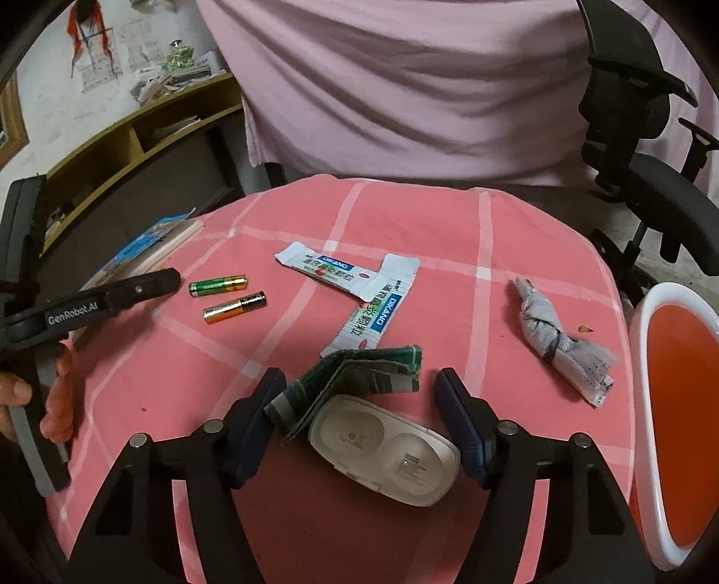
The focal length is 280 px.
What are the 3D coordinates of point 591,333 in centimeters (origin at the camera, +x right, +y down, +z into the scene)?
(14.0, 2.0, 11.9)

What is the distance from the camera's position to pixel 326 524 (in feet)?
0.26

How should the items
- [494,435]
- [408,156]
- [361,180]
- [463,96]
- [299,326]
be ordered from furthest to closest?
[408,156] → [463,96] → [361,180] → [299,326] → [494,435]

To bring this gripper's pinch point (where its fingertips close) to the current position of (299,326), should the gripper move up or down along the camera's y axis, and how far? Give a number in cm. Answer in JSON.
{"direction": "up", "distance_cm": 2.2}

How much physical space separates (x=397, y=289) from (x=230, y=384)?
0.348 ft

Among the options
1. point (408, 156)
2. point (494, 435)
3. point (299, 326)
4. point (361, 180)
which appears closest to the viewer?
point (494, 435)

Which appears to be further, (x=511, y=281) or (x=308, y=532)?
(x=511, y=281)

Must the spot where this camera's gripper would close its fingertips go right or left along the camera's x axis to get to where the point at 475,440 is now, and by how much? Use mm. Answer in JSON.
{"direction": "right", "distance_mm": 34}

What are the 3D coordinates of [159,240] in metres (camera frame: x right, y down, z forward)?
(-0.223, -0.067, 0.248)

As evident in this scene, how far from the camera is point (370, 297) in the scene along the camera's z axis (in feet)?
0.51

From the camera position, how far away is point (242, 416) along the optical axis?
7.8cm

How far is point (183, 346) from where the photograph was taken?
5.75 inches

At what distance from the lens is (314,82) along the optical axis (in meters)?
0.69

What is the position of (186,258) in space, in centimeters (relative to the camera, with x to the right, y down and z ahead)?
(-15.8, -3.9, 21.9)

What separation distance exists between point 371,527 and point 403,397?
0.06 metres

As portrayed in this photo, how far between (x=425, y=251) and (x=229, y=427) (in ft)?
0.50

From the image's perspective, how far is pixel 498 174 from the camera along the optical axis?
0.74 meters

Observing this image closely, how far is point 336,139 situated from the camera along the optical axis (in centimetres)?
81.7

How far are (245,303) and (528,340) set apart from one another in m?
0.16

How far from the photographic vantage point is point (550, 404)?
0.324 ft

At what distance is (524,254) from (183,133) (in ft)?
3.03

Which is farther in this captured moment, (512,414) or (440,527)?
(512,414)

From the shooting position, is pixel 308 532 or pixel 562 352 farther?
pixel 562 352

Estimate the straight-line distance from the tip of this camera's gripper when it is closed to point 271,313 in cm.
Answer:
6.6

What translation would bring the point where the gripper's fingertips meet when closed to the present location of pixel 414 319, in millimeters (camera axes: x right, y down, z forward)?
(30, -26, 15)

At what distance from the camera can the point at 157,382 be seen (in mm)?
130

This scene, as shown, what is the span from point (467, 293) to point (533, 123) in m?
0.82
